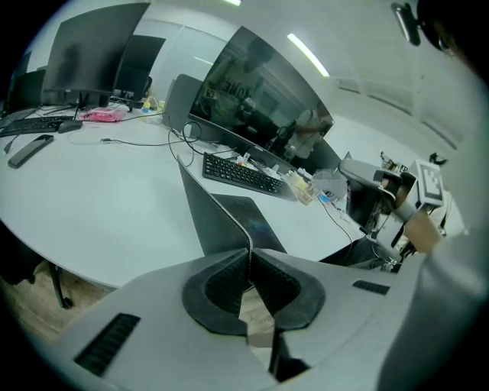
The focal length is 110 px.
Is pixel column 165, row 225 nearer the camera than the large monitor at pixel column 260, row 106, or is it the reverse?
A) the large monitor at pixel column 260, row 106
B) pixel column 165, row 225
B
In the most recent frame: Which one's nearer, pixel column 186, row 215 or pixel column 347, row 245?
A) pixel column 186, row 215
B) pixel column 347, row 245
A
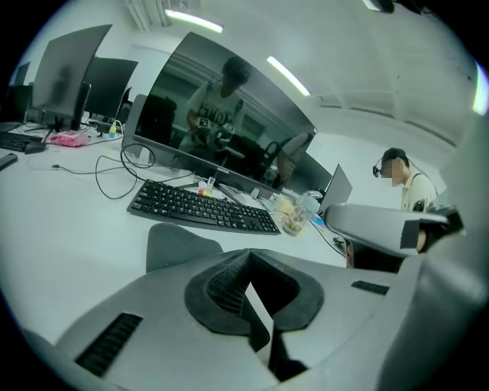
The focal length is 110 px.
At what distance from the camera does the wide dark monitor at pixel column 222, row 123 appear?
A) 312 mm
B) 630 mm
A
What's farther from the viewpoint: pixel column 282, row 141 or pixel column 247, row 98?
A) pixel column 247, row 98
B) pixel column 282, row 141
B
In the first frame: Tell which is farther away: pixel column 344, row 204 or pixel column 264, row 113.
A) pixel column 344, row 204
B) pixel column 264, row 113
A
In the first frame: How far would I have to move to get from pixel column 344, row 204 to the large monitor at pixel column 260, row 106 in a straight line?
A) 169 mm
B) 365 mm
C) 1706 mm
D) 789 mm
C
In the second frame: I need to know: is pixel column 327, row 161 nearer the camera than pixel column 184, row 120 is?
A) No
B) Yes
A
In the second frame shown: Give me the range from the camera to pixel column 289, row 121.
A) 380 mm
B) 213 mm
A
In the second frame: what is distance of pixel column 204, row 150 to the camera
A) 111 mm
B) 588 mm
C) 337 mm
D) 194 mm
C
